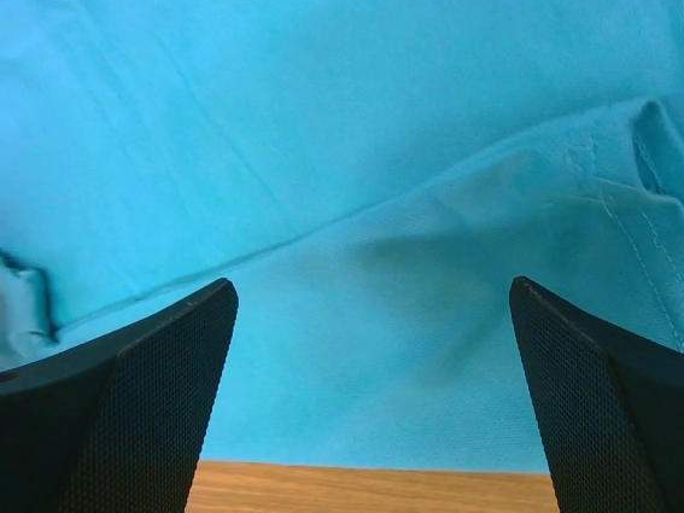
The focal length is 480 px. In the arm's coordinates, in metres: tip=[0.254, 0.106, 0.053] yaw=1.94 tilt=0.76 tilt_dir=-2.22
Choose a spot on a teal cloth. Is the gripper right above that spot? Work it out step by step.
Teal cloth: at (368, 127)
Where the gripper would land: (421, 252)
Error right in the image ~ -0.021 m
Error up in the image ~ 0.048 m
Image right, in the arm's axes = (cos(yaw), sin(yaw)) = (cos(1.94), sin(1.94)) = (-0.361, 0.933)
Image up, in the arm's axes = (-sin(yaw), cos(yaw)) = (-0.933, -0.361)
Move = error right * image right + error up * image up = -0.021 * (-0.361, 0.933) + 0.048 * (-0.933, -0.361) = (-0.037, -0.037) m
Goal = tip + move = (0.254, 0.106) + (-0.037, -0.037) = (0.217, 0.069) m
Length of the move = sqrt((-0.037)**2 + (-0.037)**2) = 0.052 m
Lined up (within 0.02 m)? 0.052 >= 0.02, so no
